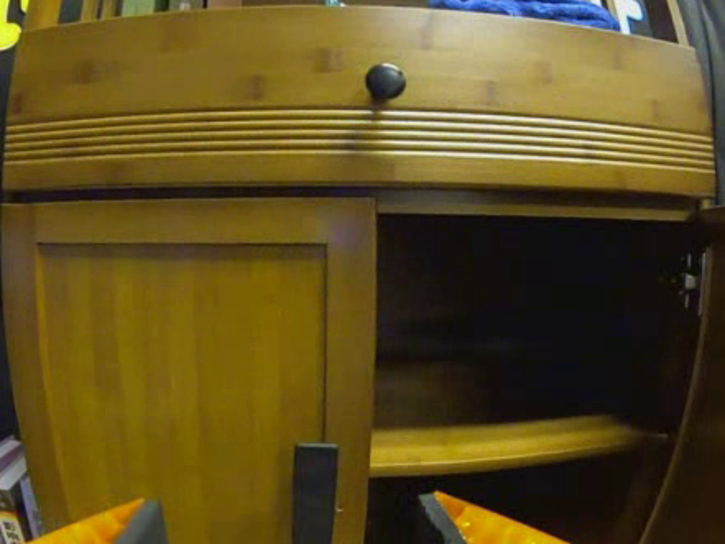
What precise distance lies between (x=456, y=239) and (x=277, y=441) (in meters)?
0.464

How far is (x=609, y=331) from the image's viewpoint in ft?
1.736

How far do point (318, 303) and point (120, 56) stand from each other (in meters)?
0.256

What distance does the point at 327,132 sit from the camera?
1.133 ft

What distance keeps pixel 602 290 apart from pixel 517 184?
27.3cm

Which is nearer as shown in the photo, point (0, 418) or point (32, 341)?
point (32, 341)

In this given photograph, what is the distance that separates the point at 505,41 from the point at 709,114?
190 mm

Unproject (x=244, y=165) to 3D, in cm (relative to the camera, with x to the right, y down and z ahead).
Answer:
(-7.9, -8.2, 34.2)

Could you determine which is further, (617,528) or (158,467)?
(617,528)

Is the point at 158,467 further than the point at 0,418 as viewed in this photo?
No

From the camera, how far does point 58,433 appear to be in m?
0.356

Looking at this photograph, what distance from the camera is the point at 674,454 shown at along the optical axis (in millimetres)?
351

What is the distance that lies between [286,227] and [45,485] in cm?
32.7

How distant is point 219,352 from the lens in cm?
36.1

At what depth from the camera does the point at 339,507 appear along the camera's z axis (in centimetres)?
37.7

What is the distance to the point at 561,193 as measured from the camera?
1.194 feet

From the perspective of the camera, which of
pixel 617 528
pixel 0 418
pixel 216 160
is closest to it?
pixel 216 160

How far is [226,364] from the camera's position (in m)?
0.363

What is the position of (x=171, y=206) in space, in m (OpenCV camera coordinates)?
(-0.131, -0.052, 0.343)

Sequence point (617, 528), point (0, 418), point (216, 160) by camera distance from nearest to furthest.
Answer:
1. point (216, 160)
2. point (617, 528)
3. point (0, 418)

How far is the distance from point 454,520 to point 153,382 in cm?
28.7

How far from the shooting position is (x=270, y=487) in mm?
375

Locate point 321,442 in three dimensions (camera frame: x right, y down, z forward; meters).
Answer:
(-0.028, 0.145, 0.374)
